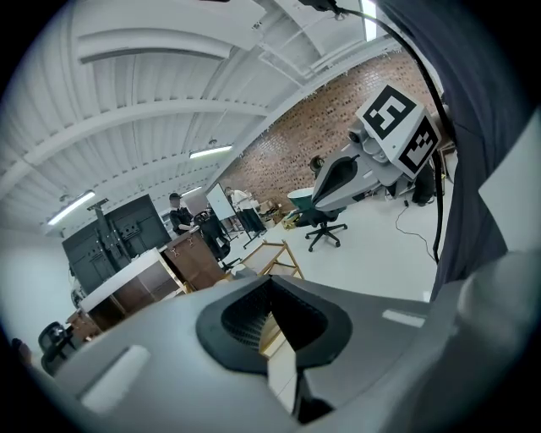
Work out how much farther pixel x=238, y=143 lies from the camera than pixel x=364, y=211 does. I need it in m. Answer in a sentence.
That's about 1.71 m.
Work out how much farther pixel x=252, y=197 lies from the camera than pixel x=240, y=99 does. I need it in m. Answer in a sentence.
That's about 2.35 m.
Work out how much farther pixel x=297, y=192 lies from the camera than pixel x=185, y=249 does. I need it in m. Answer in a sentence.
That's about 2.17 m.
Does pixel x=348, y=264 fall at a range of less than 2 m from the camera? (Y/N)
Y.
